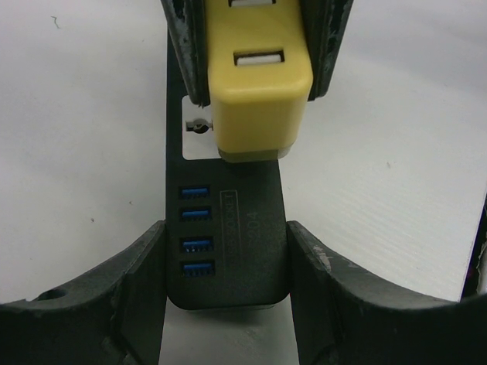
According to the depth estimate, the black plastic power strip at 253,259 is 13 cm from the camera.
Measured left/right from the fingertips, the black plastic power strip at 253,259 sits 1 cm right.
